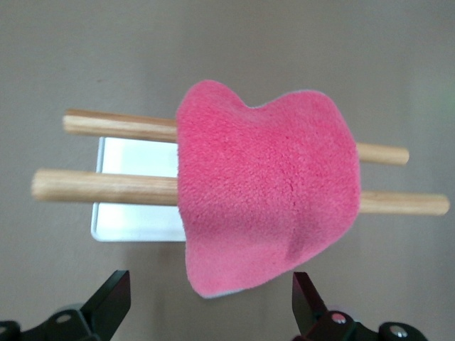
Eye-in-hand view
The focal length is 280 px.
What gripper opening do I need for the fleece?
Roughly 9.0 cm
Checking: how far is the fleece from my camera right now?
Roughly 13.3 cm
